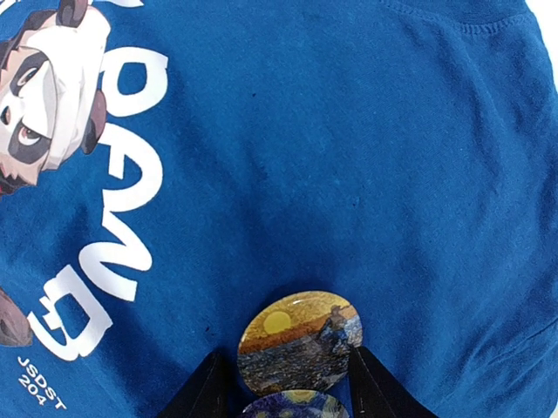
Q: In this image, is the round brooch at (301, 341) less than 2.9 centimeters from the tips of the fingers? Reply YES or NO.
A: YES
